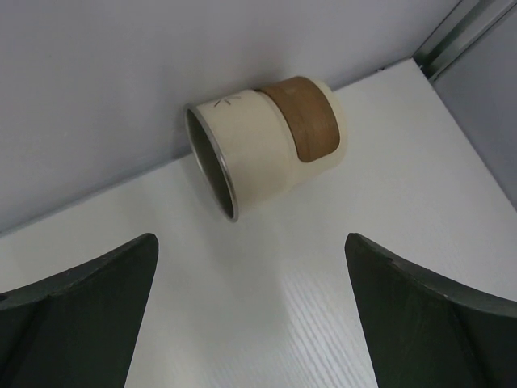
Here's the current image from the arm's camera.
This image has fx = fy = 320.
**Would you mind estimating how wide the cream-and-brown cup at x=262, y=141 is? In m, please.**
~0.063m

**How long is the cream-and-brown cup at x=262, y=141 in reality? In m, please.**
~0.100m

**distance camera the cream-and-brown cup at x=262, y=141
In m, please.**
~0.177m

